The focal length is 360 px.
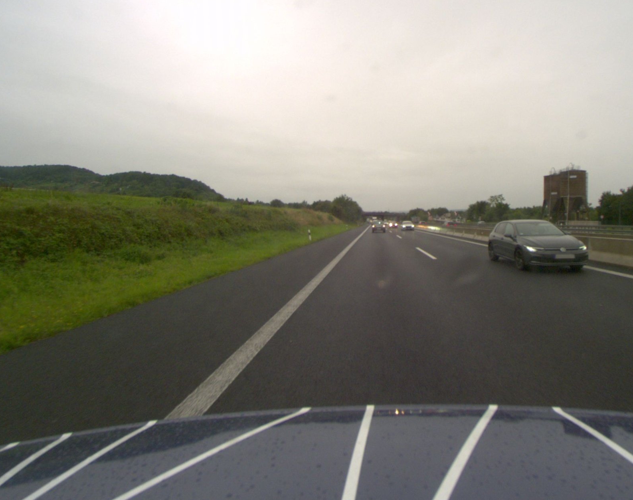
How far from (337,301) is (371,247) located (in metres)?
14.9

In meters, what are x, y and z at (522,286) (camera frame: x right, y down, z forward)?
(4.97, 0.89, 8.16)

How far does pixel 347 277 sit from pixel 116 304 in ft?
18.5

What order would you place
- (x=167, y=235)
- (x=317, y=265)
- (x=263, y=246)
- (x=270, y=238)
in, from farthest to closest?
1. (x=270, y=238)
2. (x=263, y=246)
3. (x=167, y=235)
4. (x=317, y=265)

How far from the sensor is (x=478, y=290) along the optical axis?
7889mm

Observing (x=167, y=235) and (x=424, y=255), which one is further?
(x=167, y=235)

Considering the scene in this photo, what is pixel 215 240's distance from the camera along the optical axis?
22305mm

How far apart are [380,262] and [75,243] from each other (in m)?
10.4

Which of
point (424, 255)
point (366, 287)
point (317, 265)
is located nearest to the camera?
point (366, 287)

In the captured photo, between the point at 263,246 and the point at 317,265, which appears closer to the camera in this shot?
the point at 317,265

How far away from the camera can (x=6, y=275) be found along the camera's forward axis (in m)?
10.2

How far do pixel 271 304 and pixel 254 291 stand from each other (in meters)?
1.57

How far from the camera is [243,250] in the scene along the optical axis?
73.6 feet

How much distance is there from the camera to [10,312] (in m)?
8.38

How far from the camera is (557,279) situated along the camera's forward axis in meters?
8.75

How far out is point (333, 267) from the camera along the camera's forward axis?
13391 mm

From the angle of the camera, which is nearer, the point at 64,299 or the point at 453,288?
the point at 453,288

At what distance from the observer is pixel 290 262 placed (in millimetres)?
15816

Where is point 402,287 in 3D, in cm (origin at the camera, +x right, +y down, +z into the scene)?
(218, 93, 885)

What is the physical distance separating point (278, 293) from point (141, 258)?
7.32m

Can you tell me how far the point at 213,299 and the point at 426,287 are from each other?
4.96 m

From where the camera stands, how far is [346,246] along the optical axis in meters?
23.8

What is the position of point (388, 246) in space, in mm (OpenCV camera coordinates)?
(4669, -212, 22332)
